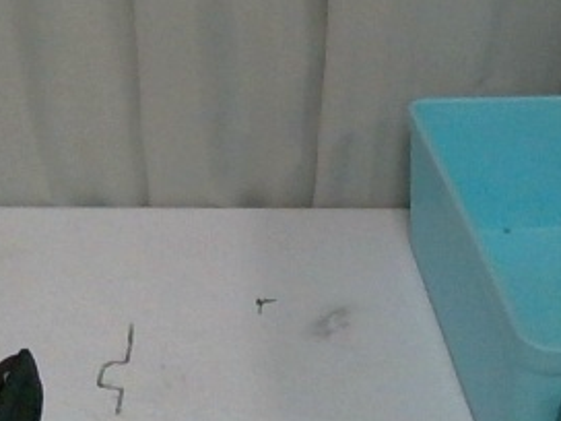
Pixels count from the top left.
* **depth to the spot at (25, 172) (centimeters):** 57.9
* **depth to the spot at (163, 135) (centimeters):** 56.5
* **depth to the spot at (526, 355) (centimeters):** 33.8
